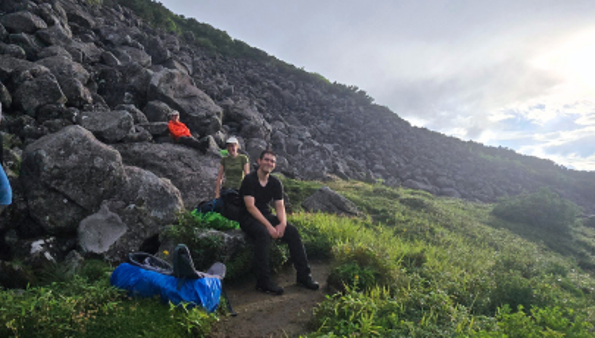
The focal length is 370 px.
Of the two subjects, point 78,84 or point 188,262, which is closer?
point 188,262

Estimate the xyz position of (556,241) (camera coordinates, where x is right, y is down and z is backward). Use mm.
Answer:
(13790, 3894, -21853)

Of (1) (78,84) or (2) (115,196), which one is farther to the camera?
(1) (78,84)

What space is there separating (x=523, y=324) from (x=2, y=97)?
12302mm

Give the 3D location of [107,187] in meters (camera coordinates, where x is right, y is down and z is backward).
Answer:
(-3.99, 0.38, -7.30)

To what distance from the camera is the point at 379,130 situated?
127ft

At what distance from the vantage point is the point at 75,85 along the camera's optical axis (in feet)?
37.7

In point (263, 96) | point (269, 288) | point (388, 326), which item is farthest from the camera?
point (263, 96)

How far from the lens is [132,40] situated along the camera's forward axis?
21.3 m

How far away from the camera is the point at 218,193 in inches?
363

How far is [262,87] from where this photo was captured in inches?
1368

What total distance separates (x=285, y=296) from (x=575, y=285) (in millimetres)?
8340

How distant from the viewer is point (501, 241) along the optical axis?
1677 cm

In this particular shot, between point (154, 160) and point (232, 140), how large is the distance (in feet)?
7.83

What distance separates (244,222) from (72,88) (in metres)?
8.62

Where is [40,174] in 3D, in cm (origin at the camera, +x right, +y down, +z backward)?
(-509, 10, -672)

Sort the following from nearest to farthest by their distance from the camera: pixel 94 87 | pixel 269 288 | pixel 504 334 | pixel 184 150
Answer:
pixel 504 334 < pixel 269 288 < pixel 184 150 < pixel 94 87

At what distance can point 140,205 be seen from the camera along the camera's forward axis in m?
7.37

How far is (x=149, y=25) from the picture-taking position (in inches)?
1208

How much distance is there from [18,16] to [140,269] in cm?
1462

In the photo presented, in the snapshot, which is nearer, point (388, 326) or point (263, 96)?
point (388, 326)

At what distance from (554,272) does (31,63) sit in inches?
702

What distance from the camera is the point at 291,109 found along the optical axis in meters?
34.7
